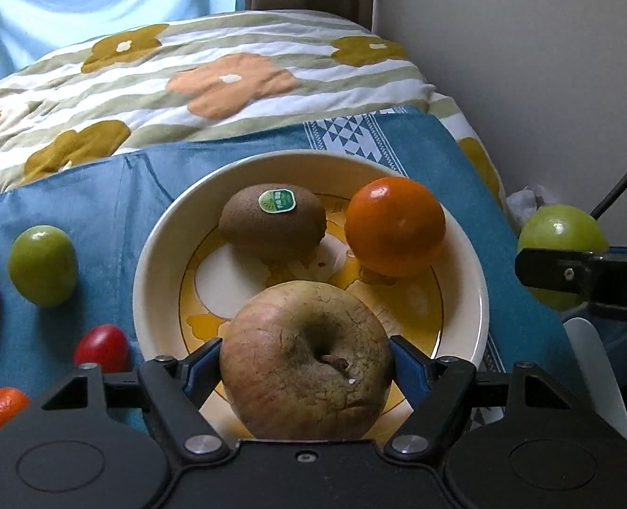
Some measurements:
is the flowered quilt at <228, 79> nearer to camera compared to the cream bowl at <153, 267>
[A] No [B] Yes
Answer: A
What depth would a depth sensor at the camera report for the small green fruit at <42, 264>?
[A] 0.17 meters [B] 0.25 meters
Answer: A
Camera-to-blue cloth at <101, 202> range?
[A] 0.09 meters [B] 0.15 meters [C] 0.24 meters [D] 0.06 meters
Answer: C
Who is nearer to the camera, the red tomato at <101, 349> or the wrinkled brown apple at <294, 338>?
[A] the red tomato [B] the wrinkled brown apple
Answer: B
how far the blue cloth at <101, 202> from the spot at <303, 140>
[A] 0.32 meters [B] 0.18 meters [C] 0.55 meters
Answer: B
